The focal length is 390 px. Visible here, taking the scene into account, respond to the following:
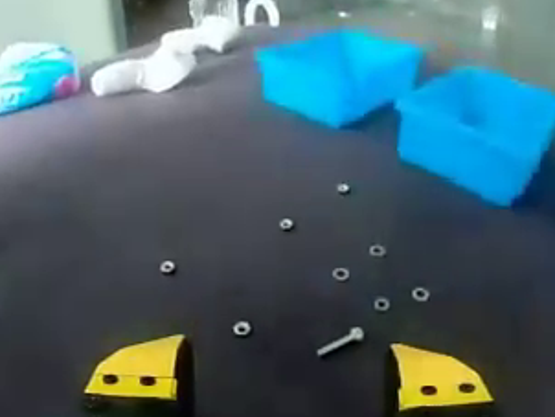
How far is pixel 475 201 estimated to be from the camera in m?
0.27

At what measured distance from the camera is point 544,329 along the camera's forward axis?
0.17m

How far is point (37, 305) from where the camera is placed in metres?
0.20

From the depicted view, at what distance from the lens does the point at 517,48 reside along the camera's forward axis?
1.470ft

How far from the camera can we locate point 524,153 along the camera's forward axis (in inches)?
9.12

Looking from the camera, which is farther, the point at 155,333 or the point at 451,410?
the point at 155,333

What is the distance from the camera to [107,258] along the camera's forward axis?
23.1 centimetres

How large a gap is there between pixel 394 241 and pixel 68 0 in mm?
1649

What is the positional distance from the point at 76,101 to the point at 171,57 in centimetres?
13.5

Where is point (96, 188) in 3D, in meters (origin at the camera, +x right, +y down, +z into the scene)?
(-0.145, -0.013, 0.288)

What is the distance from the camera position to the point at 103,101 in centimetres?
42.5

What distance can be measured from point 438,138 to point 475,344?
0.534 ft

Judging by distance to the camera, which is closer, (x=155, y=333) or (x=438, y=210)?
(x=155, y=333)

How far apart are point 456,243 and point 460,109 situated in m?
0.20

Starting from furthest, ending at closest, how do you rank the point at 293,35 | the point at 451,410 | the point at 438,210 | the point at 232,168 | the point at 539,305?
the point at 293,35, the point at 232,168, the point at 438,210, the point at 539,305, the point at 451,410

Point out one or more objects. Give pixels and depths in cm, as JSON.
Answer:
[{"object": "dark table", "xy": [56, 243], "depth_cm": 24.0}]

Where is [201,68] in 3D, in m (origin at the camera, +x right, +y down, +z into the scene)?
(-0.105, -0.187, 0.498)

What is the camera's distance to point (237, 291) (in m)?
0.21
